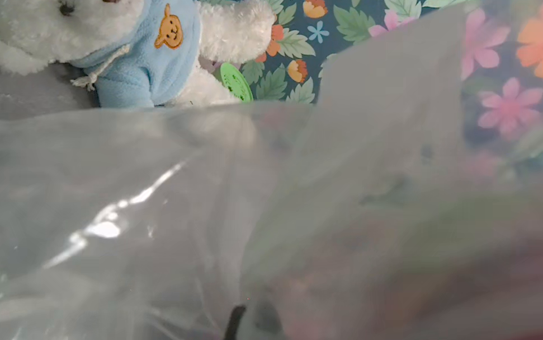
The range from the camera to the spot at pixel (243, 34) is 16.7 in.
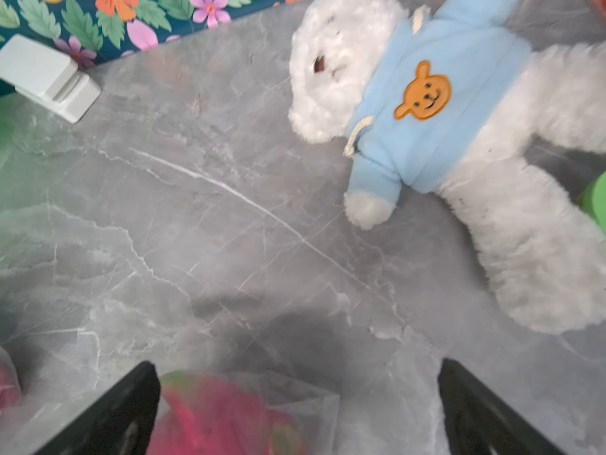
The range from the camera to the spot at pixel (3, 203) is 15.2 in.
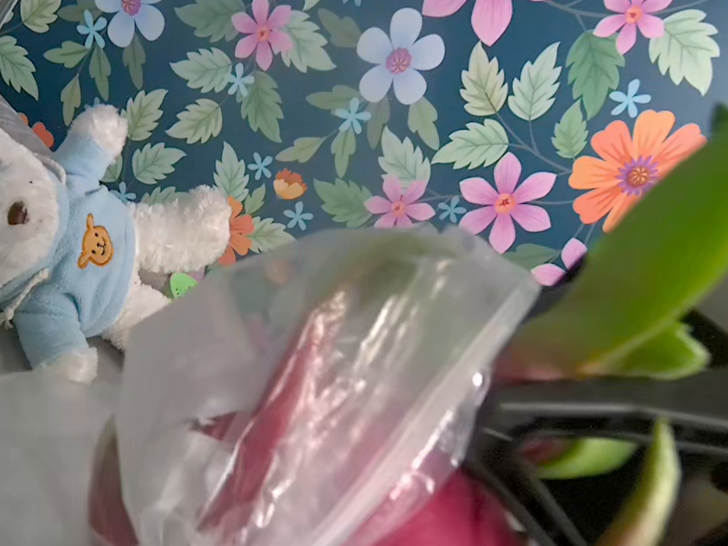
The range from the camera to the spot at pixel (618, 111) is 25.1 in.
